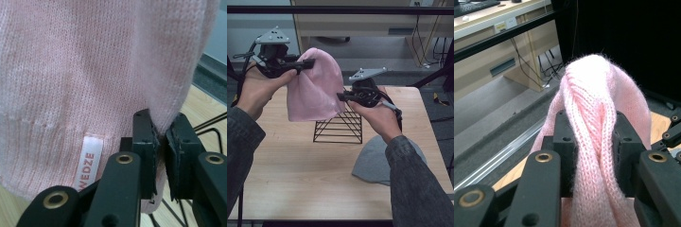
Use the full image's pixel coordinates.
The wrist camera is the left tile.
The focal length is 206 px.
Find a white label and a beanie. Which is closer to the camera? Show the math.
White label: pixel (89, 162), depth ≈ 14.0 cm
Beanie: pixel (59, 71), depth ≈ 11.8 cm
Compare the depths: 11.8 < 14.0
Closer to the camera: beanie
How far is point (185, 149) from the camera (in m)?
0.077
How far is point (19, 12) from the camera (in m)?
0.098
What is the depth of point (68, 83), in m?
0.122
